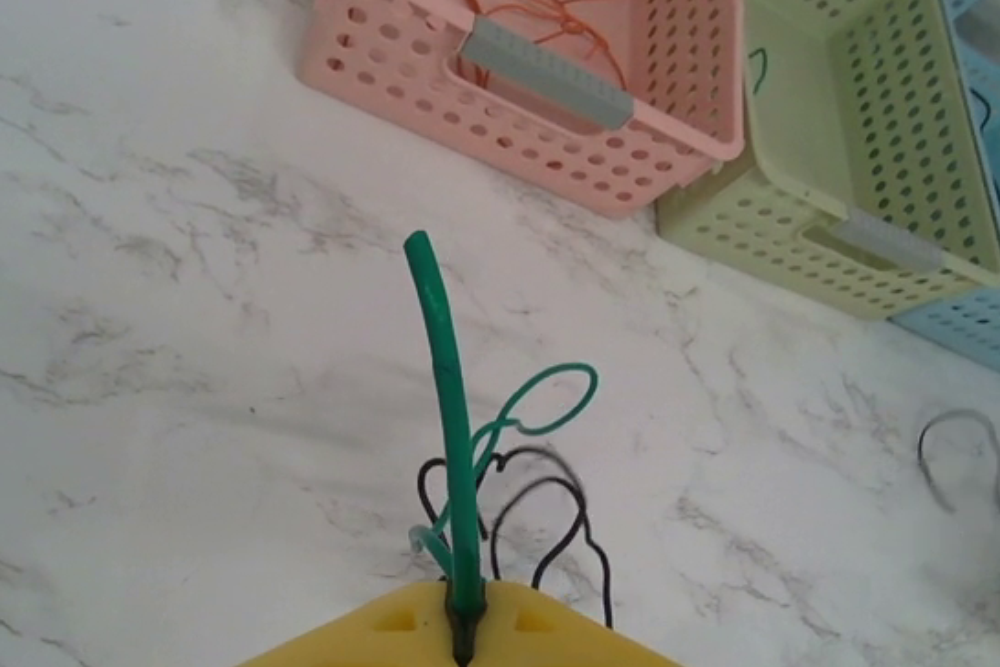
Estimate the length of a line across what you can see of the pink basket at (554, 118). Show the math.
True span ≈ 20.2 cm
Edge pixels: (326, 92), (740, 92)
Span in pixels = 740 - 326 = 414 px
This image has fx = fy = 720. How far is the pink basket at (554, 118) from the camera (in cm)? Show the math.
Distance from the camera = focal length · true span / span in pixels = 720 · 20.2 / 414 = 35.1 cm
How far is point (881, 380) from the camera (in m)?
0.48
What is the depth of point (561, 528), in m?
0.33
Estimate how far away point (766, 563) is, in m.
0.38
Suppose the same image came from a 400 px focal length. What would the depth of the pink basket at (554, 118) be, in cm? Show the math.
Distance from the camera = focal length · true span / span in pixels = 400 · 20.2 / 414 = 19.5 cm
